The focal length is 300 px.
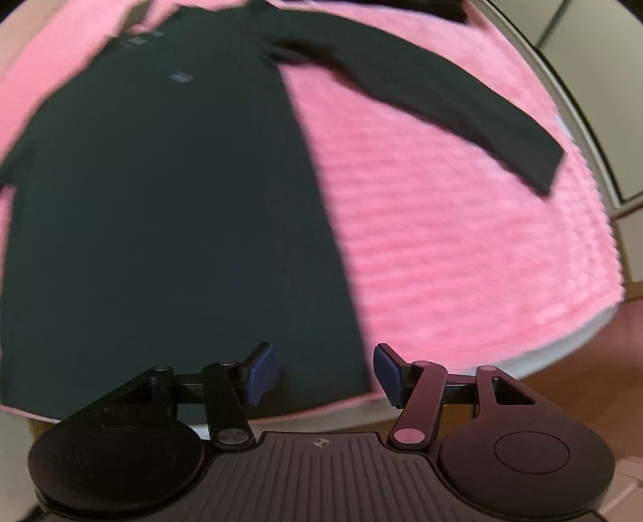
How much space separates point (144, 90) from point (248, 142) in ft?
0.708

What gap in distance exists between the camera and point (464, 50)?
345mm

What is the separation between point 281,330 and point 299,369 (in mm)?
38

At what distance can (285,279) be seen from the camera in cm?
27.0

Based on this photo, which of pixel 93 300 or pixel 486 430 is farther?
pixel 93 300

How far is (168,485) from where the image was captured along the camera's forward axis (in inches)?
1.53

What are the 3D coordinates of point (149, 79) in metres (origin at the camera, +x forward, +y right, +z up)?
(0.319, -0.250, 0.294)

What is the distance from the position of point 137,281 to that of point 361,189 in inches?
9.76

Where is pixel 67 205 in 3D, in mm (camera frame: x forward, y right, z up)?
(287, -336, 96)

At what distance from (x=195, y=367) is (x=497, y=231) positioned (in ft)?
1.112

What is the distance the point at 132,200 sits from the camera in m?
0.285

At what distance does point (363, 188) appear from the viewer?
289mm

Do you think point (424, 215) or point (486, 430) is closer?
point (486, 430)

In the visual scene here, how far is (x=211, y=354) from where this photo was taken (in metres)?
0.256

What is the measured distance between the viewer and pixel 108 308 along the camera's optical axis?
26.4 cm

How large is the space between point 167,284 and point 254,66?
0.297 m

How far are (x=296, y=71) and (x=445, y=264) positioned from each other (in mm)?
298

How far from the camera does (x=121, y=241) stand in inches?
10.91

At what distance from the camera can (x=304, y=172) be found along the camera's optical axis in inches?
11.44

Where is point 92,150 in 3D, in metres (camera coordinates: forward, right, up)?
(0.300, -0.313, 0.176)

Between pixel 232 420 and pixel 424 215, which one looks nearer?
pixel 232 420
